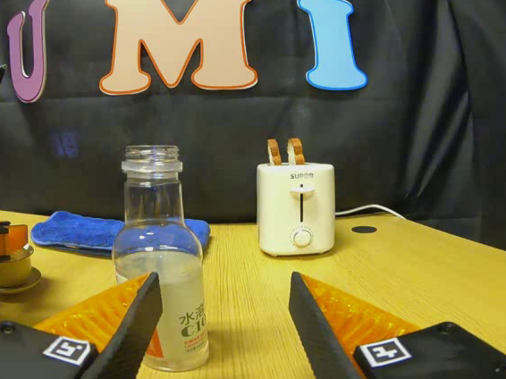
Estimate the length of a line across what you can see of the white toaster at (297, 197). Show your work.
Physical size ≈ 12.7 cm
Edge pixels: (257, 197), (334, 197)
Size in pixels = 334 - 257 = 77 px
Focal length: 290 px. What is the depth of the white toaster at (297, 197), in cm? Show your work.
Depth = focal length × physical size / size in pixels = 290 × 12.7 / 77 = 47.8 cm
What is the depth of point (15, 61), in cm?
61.1
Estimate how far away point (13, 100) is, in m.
0.623
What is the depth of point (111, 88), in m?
0.620
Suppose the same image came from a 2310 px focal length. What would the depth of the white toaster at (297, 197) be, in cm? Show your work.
Depth = focal length × physical size / size in pixels = 2310 × 12.7 / 77 = 381.0 cm
